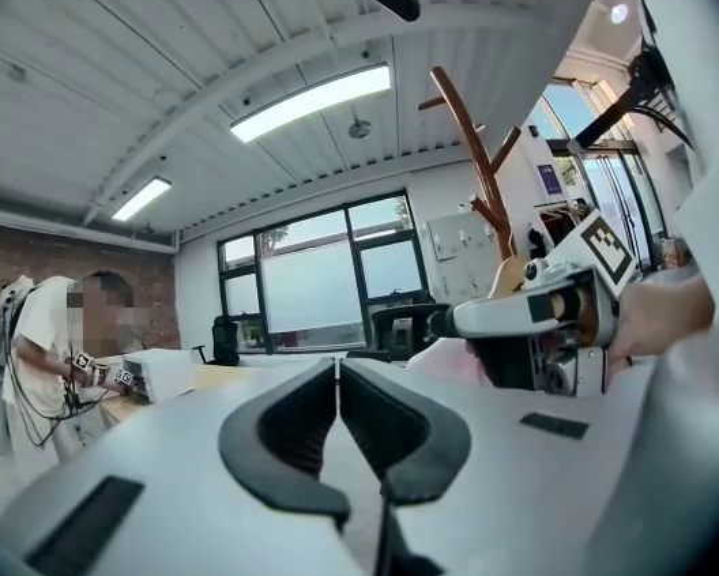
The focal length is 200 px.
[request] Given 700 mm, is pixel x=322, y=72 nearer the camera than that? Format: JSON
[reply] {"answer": false}
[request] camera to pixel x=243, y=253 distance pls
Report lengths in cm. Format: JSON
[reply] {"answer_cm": 359}
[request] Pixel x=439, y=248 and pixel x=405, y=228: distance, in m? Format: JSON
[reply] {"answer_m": 1.04}
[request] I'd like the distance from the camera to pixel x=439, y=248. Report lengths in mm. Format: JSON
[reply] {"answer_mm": 2182}
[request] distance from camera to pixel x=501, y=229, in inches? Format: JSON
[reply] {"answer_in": 13}
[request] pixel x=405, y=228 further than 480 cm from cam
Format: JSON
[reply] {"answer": false}
